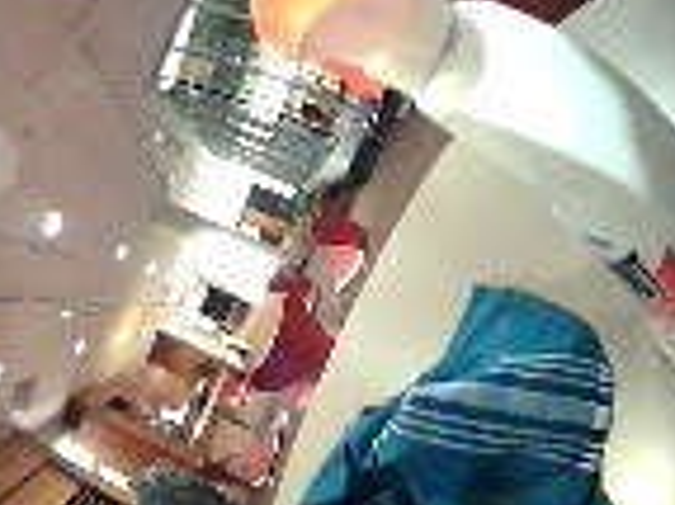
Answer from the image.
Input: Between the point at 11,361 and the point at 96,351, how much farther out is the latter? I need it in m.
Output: 1.79 m
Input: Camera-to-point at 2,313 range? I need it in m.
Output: 1.99 m
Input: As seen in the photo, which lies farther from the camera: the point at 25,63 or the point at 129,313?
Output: the point at 129,313
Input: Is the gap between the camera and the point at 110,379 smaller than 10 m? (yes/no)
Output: yes
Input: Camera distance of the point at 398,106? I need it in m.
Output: 4.05 m
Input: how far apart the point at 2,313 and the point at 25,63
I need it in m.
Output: 2.06 m
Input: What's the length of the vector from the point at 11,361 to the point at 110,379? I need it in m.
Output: 2.82 m
